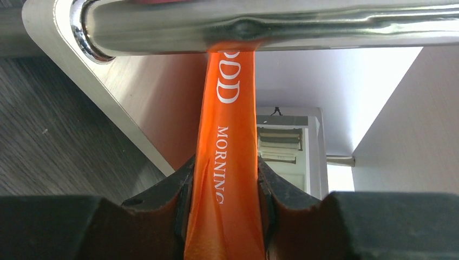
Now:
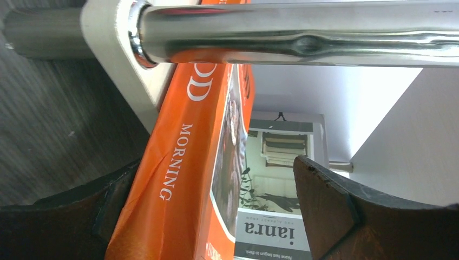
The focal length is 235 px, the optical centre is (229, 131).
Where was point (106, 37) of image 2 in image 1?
[47, 32]
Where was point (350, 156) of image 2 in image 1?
[352, 149]
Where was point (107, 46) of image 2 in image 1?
[51, 41]
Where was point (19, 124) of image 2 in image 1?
out of view
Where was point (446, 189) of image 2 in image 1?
[442, 180]
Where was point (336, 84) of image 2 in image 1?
[333, 76]
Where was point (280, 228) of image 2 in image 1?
hidden
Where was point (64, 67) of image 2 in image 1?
[33, 66]
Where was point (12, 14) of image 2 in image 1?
out of view
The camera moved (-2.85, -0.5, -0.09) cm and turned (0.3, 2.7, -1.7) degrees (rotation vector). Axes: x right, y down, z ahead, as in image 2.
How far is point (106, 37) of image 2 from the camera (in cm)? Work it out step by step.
In image 1: (47, 32)
Lens distortion: small
Without the rotation = (47, 32) rotated by (-0.3, -2.7, 1.7) degrees = (32, 24)
Shift in x = 32 - 106 = -74 px
Pixels from centre = 32 - 229 = -197 px
Depth = (focal length * move right - pixels from centre * move ahead) / shift = (235 * (-2.85) - (-197) * (-0.09)) / (-74) = (-669.75 - 17.73) / (-74) = -687.48 / (-74) = 9.3 cm
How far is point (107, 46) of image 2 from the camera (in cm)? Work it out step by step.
In image 1: (51, 41)
Lens distortion: small
Without the rotation = (51, 41) rotated by (-0.3, -2.7, 1.7) degrees = (36, 33)
Shift in x = 36 - 107 = -71 px
Pixels from centre = 36 - 229 = -193 px
Depth = (focal length * move right - pixels from centre * move ahead) / shift = (235 * (-2.85) - (-193) * (-0.09)) / (-71) = (-669.75 - 17.37) / (-71) = -687.12 / (-71) = 9.7 cm
